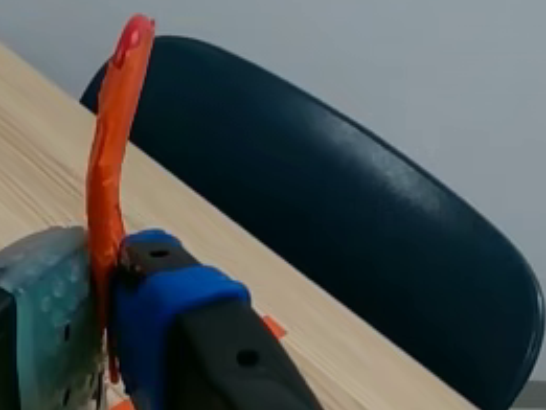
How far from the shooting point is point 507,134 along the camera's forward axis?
123.9 cm

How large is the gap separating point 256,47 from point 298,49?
2.16 inches

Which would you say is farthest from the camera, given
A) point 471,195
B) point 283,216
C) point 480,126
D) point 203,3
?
point 471,195

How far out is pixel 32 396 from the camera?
0.104m

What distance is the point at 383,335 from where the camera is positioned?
2.047 feet

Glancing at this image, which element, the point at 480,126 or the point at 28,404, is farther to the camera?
the point at 480,126

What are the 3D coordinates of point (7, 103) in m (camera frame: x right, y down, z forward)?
(-0.223, -0.085, 0.673)

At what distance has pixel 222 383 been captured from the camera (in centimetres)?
8.3

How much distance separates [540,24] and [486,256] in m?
0.626

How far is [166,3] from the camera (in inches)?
38.54

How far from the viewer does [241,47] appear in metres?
1.041

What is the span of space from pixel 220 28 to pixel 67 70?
0.195m

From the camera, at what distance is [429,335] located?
607 millimetres

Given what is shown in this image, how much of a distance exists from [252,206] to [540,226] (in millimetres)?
835

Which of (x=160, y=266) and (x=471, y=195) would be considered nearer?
(x=160, y=266)

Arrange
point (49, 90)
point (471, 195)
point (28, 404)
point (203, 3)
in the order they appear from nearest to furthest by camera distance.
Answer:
point (28, 404) < point (49, 90) < point (203, 3) < point (471, 195)

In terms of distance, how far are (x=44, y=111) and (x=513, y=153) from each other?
79.9 cm

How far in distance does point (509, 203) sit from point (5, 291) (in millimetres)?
1295

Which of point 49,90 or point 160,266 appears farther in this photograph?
point 49,90

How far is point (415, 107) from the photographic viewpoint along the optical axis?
1.167 metres

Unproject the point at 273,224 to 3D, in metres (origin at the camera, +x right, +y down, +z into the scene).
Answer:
(-0.001, 0.016, 0.668)

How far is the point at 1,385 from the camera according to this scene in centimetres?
9.4

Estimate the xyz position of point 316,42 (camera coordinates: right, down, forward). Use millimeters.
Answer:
(53, -205, 1064)
